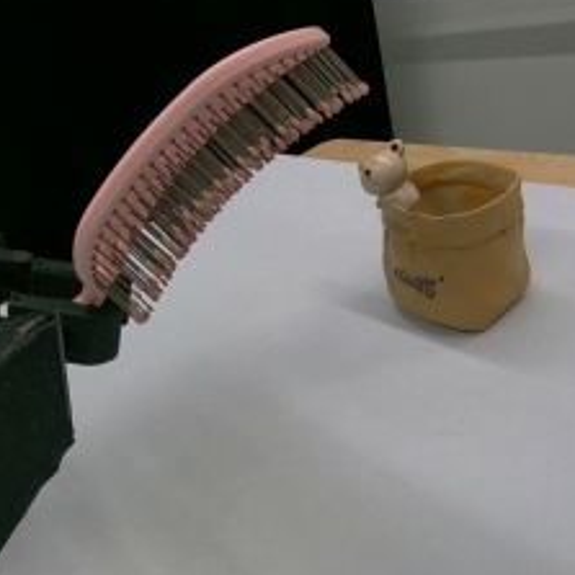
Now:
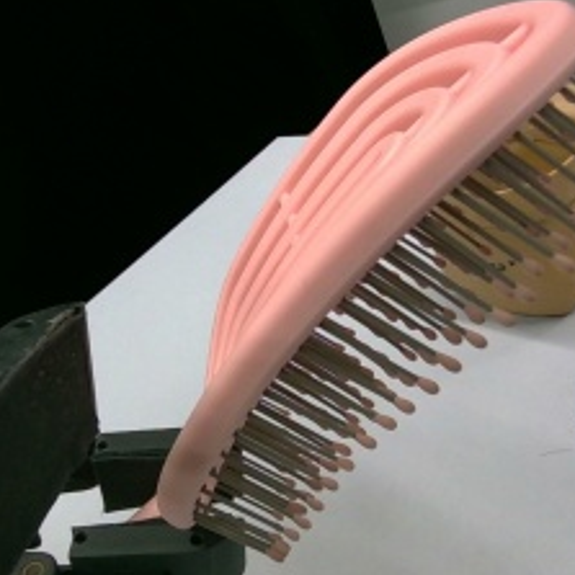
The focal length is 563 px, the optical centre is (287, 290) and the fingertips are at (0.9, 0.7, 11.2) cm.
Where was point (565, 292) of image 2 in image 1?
[480, 310]
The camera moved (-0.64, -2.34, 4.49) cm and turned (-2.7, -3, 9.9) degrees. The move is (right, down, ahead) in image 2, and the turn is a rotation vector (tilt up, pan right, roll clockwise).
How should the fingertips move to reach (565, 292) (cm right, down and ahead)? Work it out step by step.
Same point in image 1: (480, 310)
Lens distortion: small
Without the rotation = (480, 310) rotated by (2.7, 3, -9.9) degrees = (512, 247)
Disparity in x = 512 - 565 = -53 px
Pixels from centre = 512 - 287 = 225 px
Depth = (focal length · move right - pixels from centre · move ahead) / disparity = (563 · (-0.64) - 225 · 4.49) / (-53) = (-360.32 - 1010.25) / (-53) = -1370.57 / (-53) = 25.9 cm
Right of the camera = (x - centre x) · depth / focal length = (565 - 287) · 25.9 / 563 = 12.8 cm
Down from the camera = (y - centre y) · depth / focal length = (292 - 290) · 25.9 / 563 = 0.1 cm
Offset = (right, down, depth) - fingertips = (12.8, 0.1, 25.9) - (0.9, 0.7, 11.2) = (11.9, -0.6, 14.7) cm
Between the fingers? no
